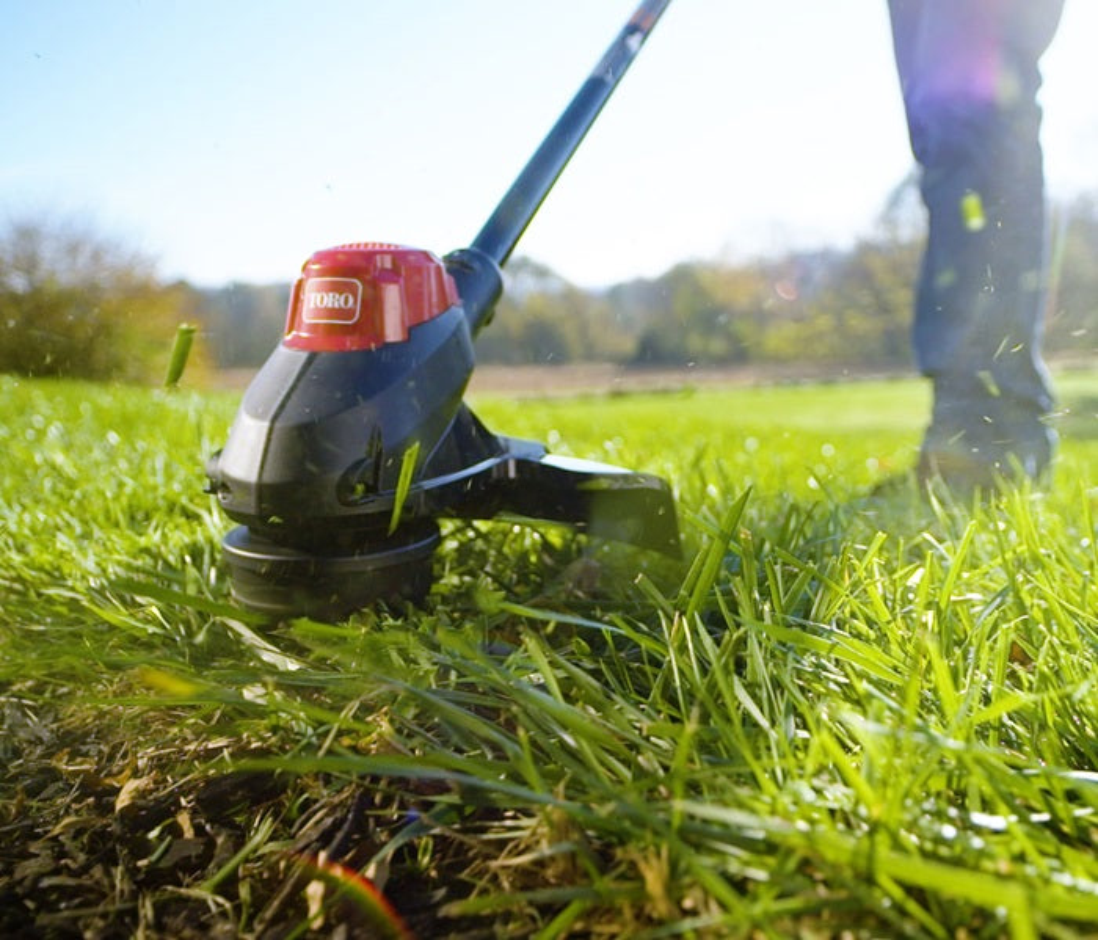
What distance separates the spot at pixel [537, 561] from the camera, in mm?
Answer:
around 909 millimetres
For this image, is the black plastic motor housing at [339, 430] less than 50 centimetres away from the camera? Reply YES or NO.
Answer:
NO
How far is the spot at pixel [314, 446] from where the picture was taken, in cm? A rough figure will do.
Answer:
around 73 centimetres
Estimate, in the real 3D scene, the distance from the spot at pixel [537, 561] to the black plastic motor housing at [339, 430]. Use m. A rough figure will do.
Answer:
around 0.21 metres
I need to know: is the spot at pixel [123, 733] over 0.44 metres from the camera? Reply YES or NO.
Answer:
YES
